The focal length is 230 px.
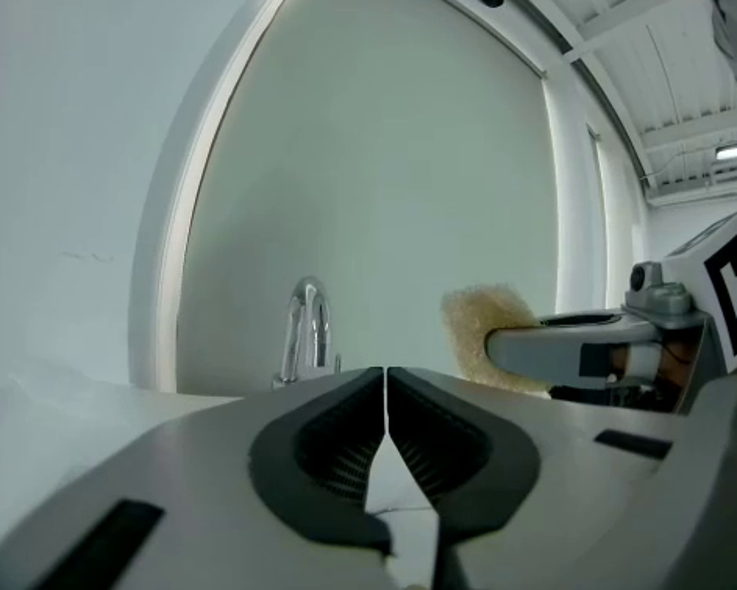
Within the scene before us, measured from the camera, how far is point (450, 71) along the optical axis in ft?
2.09

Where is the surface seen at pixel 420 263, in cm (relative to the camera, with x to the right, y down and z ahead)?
(14.6, -8.8, 63.7)

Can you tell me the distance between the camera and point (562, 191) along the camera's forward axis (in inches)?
38.33

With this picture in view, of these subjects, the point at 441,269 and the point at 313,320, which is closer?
the point at 313,320

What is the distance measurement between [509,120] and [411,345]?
3.540 feet

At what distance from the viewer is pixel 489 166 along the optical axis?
0.73 m

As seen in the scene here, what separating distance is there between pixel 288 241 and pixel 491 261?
0.66m

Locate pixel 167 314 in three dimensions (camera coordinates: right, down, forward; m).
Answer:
(-0.399, 0.053, 0.399)

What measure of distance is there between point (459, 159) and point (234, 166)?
67.9 cm

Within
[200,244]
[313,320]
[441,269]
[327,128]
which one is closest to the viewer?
[313,320]

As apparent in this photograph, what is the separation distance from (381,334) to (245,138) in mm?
582

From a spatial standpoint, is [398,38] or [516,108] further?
[516,108]

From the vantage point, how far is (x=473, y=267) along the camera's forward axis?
2.376 ft

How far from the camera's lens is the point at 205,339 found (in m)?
0.45

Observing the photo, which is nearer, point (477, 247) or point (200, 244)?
point (200, 244)

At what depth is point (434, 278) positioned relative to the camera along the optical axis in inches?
26.05

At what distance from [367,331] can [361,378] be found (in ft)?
1.62

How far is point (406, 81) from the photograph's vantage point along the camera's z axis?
570 millimetres

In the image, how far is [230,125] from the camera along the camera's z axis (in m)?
0.41

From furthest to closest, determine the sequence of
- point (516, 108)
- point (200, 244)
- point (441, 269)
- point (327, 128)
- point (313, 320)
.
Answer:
1. point (516, 108)
2. point (441, 269)
3. point (327, 128)
4. point (200, 244)
5. point (313, 320)

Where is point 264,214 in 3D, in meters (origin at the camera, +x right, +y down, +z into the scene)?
(-0.229, -0.170, 0.471)

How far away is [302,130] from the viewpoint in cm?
47.7

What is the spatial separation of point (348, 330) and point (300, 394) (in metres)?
0.49
